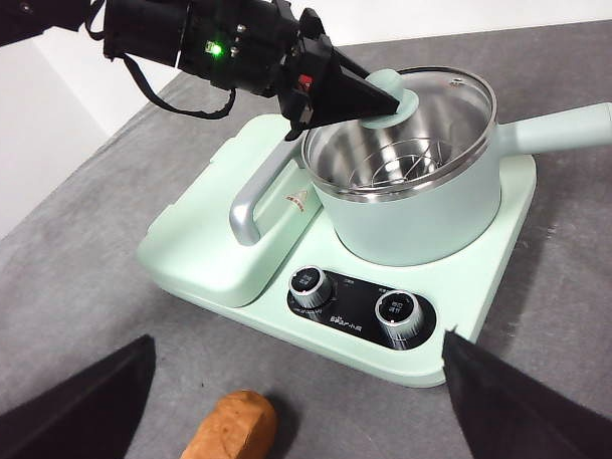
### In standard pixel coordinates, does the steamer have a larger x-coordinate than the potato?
yes

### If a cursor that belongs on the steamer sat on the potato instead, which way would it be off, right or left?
left

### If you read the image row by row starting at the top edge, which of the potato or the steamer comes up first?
the steamer

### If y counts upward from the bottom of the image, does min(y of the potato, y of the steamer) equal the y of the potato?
yes

